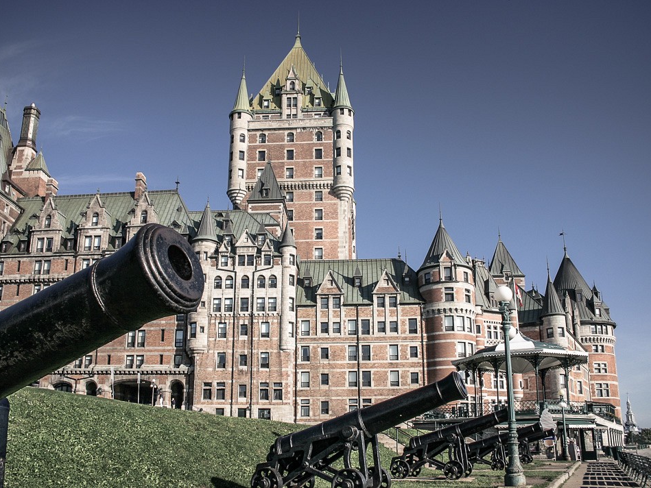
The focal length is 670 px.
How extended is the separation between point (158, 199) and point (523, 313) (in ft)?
134

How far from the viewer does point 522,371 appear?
42337 millimetres

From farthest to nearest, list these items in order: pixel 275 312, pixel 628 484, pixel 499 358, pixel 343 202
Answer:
pixel 343 202, pixel 275 312, pixel 499 358, pixel 628 484

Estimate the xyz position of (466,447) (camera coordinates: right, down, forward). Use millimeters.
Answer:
(5296, 7622, 24950)

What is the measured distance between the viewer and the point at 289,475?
15.9 m

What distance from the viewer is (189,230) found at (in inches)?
2581

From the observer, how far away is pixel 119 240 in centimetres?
6420

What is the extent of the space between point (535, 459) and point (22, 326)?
41.5 meters

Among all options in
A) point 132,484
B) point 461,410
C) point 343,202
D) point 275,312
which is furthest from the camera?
point 343,202

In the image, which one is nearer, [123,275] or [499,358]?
[123,275]

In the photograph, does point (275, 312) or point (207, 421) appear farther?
point (275, 312)

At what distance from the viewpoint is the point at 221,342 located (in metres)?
59.5

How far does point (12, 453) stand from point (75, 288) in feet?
45.2

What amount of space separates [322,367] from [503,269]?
25933 mm

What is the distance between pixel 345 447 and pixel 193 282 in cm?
1168

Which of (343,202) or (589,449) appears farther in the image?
(343,202)

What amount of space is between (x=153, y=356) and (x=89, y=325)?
2268 inches

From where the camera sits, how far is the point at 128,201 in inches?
2722

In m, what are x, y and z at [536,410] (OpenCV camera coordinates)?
(13.13, 10.34, 41.37)

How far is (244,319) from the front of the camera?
59.9 m

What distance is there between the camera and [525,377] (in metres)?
67.8

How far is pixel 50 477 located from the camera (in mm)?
16066

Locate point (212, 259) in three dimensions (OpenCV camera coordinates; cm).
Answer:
(-1048, 144, 6207)
